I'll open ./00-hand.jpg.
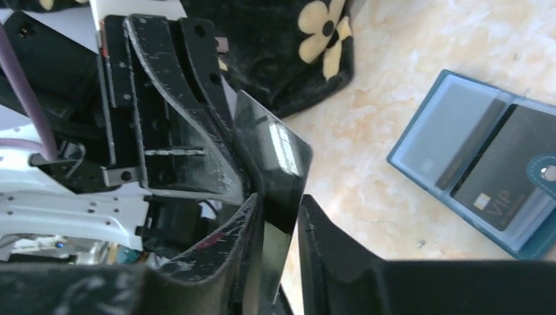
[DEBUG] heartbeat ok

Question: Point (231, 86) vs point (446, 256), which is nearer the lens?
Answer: point (446, 256)

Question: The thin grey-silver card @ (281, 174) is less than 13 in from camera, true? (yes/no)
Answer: yes

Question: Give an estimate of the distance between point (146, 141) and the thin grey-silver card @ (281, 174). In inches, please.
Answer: 3.8 in

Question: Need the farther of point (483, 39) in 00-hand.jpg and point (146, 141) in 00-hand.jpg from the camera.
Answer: point (483, 39) in 00-hand.jpg

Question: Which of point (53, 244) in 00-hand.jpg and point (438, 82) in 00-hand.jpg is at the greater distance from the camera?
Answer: point (53, 244) in 00-hand.jpg

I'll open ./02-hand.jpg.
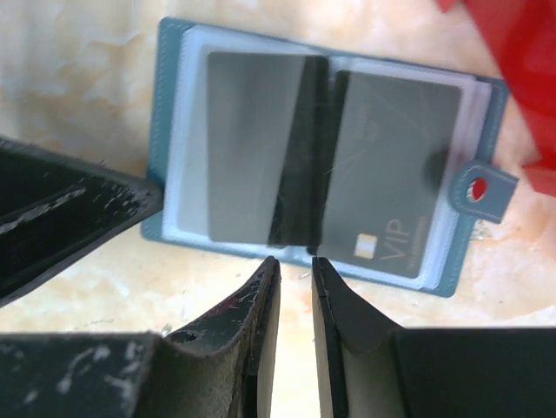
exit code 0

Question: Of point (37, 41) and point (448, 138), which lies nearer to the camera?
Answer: point (448, 138)

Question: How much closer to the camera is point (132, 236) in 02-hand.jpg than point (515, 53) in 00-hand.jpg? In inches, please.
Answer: 2.8 in

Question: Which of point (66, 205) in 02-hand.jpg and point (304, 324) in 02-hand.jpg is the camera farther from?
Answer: point (304, 324) in 02-hand.jpg

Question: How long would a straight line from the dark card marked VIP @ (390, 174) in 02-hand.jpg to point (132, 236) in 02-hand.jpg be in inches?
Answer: 5.4 in

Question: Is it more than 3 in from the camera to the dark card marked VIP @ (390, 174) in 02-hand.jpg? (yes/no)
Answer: yes

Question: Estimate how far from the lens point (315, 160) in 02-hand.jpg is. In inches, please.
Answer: 6.7 in

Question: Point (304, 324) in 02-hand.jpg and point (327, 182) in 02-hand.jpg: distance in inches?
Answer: 3.1 in

